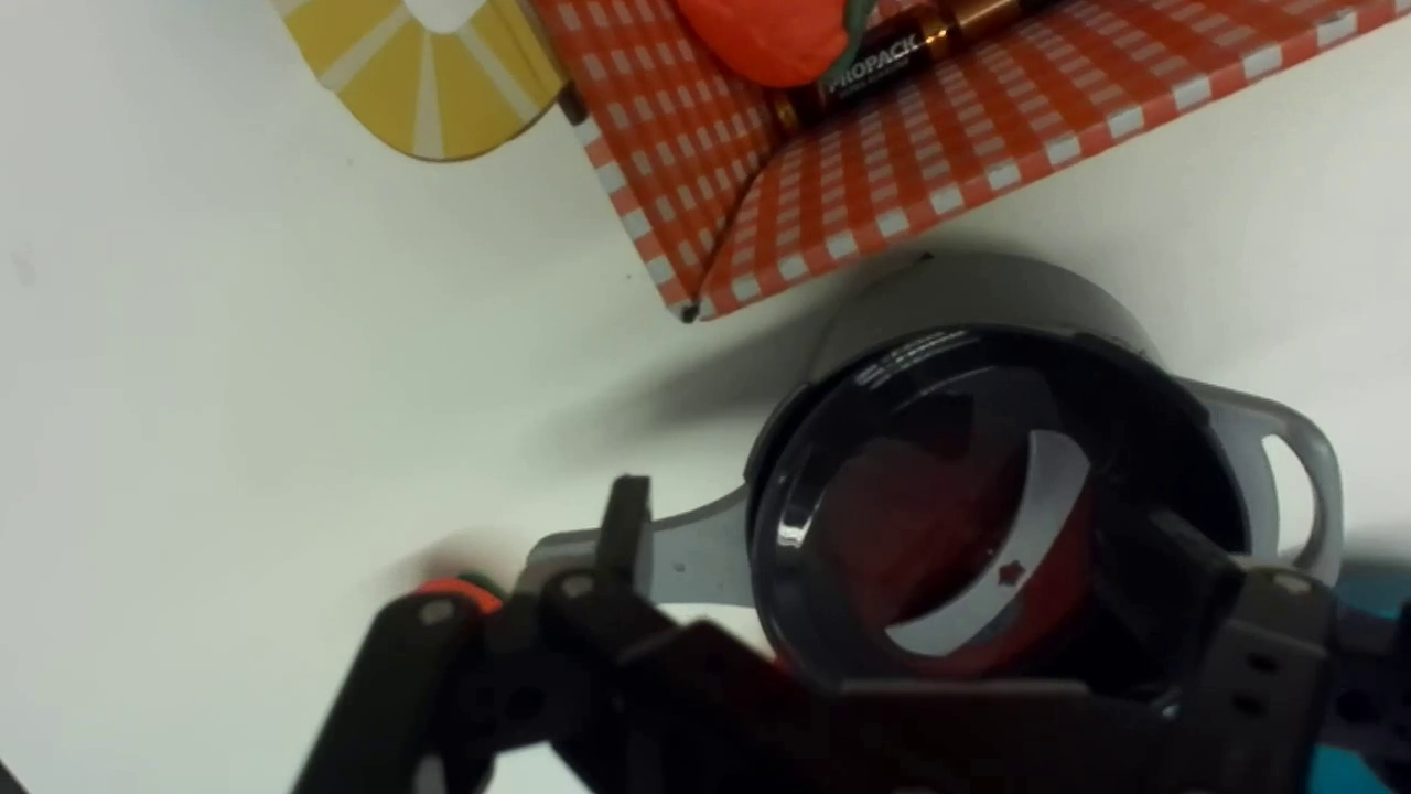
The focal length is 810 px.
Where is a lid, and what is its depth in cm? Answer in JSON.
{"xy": [923, 519], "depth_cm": 19.6}
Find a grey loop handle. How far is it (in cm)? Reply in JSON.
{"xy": [1251, 417], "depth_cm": 16.6}
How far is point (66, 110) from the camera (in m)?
0.302
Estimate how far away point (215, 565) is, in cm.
37.0
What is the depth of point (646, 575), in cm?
14.0
